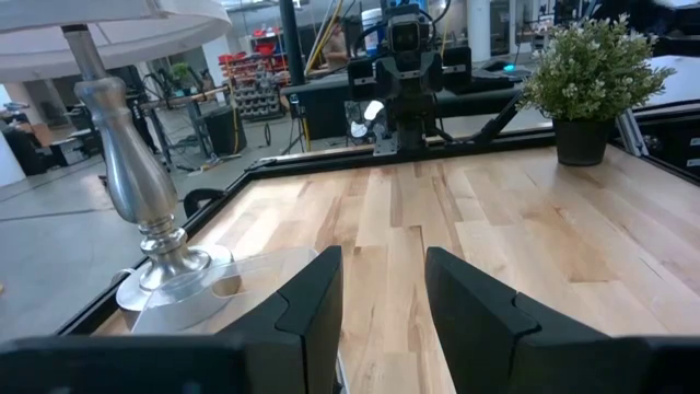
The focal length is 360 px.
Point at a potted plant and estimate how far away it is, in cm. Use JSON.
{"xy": [594, 80], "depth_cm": 50.6}
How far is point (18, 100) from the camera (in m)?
3.879
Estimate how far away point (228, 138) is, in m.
4.099
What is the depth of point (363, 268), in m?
0.406
